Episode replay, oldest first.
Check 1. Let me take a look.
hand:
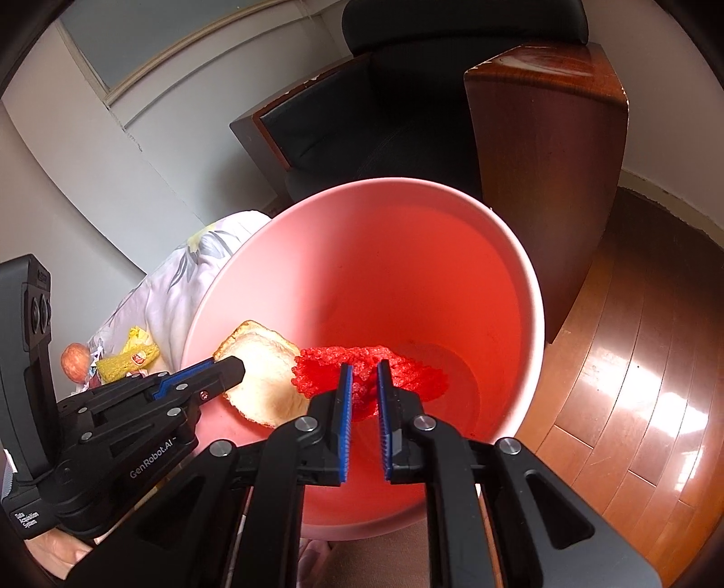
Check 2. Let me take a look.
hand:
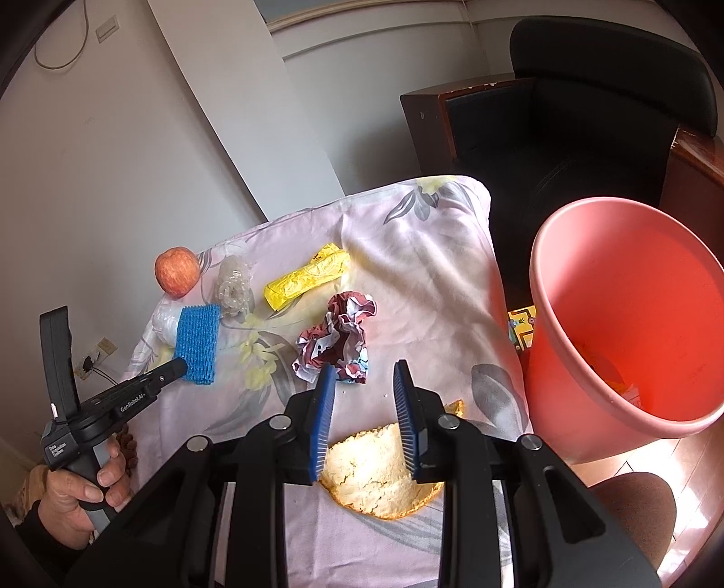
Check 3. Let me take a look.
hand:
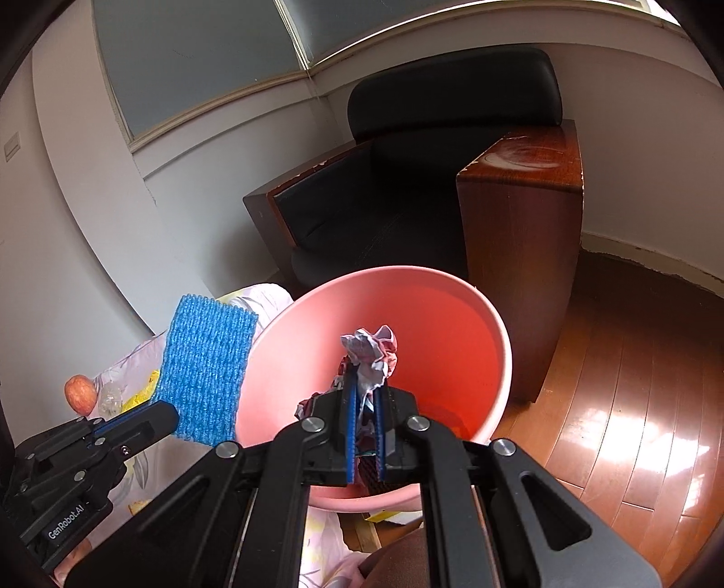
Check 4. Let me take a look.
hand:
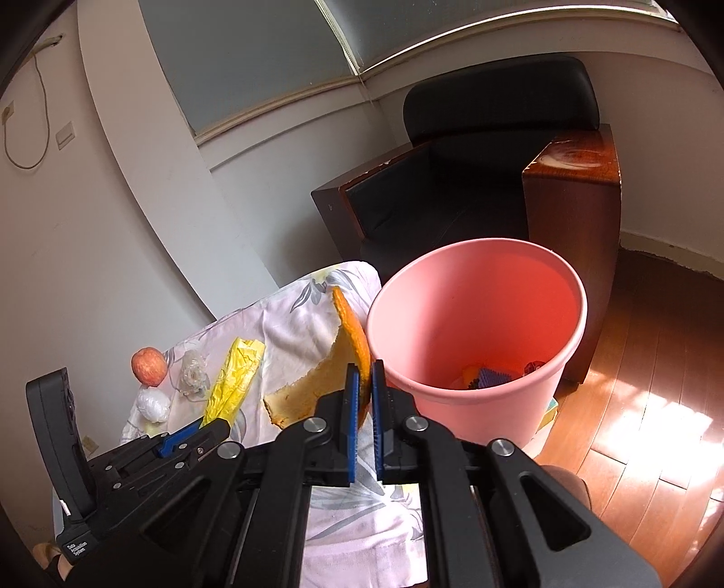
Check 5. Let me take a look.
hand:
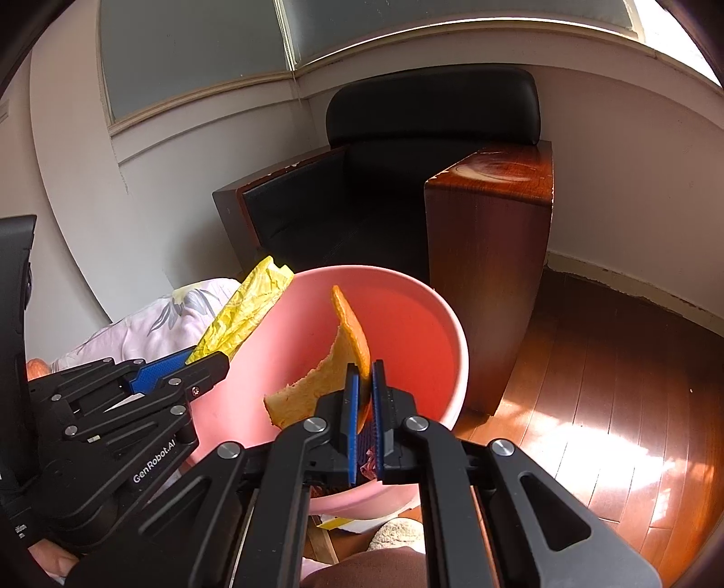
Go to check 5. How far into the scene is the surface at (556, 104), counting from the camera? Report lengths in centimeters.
about 58.0 cm
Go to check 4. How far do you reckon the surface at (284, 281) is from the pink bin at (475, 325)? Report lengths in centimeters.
about 110.6 cm
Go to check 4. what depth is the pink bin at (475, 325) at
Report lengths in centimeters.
about 39.1 cm
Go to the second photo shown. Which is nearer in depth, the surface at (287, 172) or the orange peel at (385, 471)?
the orange peel at (385, 471)
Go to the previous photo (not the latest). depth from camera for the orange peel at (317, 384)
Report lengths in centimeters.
about 14.8 cm
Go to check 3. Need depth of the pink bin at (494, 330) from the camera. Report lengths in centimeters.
about 18.7 cm
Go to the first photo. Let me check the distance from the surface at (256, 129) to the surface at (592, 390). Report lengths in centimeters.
about 101.8 cm
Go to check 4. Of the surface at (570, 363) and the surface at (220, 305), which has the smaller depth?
the surface at (570, 363)
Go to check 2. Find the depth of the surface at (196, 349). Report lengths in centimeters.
about 25.4 cm
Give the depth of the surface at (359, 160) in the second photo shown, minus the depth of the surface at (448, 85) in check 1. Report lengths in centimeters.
53.2 cm
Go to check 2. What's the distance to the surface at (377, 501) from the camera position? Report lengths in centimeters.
about 12.8 cm
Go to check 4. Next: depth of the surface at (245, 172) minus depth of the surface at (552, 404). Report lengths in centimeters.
about 72.1 cm
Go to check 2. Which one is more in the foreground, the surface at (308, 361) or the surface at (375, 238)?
the surface at (308, 361)
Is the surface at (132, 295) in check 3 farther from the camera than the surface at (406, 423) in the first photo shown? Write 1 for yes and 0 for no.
1
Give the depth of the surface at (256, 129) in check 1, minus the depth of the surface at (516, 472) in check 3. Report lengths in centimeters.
52.7 cm
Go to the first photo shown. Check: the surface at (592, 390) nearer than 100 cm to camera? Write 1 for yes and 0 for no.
1
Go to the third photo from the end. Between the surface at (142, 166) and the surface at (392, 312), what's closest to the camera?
the surface at (392, 312)
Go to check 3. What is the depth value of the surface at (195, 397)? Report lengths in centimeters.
about 12.5 cm
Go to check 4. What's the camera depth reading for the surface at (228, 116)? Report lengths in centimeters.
about 90.9 cm
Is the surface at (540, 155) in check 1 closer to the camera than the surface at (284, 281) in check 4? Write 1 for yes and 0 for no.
1
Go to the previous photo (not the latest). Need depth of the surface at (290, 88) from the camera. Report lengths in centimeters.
about 103.1 cm
